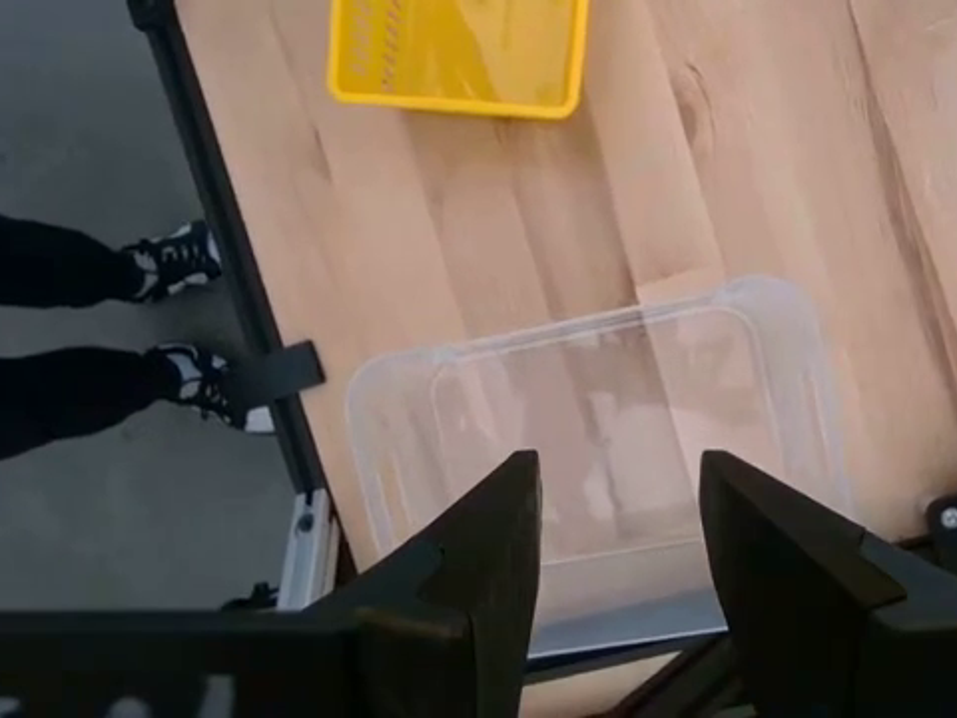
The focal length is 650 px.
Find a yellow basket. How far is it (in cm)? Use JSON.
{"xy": [445, 56], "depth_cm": 33.6}
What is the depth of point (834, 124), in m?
0.318
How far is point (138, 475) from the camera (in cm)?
125.2
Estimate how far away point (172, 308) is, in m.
1.235
